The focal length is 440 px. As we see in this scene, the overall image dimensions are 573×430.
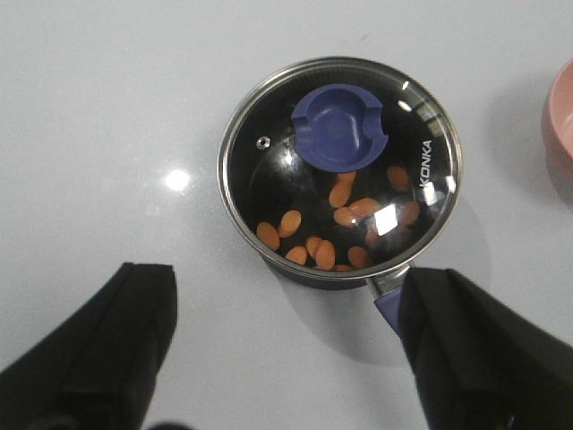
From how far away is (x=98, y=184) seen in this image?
41.8cm

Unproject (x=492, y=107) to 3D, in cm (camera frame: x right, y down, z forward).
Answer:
(19.5, -8.4, 42.0)

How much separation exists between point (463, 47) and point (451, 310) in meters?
0.419

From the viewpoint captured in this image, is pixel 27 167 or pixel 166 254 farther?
pixel 27 167

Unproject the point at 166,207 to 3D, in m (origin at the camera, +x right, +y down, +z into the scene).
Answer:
(-0.111, 0.011, 0.406)

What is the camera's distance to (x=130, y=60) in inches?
18.38

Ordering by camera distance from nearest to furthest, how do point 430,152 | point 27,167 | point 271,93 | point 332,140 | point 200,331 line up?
point 332,140, point 430,152, point 271,93, point 200,331, point 27,167

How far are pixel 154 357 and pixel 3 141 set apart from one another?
17.41 inches

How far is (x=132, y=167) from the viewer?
1.386ft

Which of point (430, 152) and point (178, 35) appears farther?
point (178, 35)

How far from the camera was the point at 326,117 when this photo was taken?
10.86 inches

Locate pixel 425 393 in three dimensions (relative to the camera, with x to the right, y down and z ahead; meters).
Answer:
(0.028, 0.041, 0.090)

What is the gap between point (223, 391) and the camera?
0.349 meters

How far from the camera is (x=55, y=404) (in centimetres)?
6.6

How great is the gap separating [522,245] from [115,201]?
362 millimetres

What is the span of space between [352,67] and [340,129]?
85mm

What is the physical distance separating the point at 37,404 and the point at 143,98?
42.0 cm

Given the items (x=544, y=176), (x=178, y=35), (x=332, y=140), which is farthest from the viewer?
(x=178, y=35)

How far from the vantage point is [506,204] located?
0.386 m

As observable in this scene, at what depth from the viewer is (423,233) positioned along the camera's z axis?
0.294 m

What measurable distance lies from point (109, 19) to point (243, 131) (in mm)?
266

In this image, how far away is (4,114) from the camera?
452 millimetres

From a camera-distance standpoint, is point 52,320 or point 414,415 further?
point 52,320
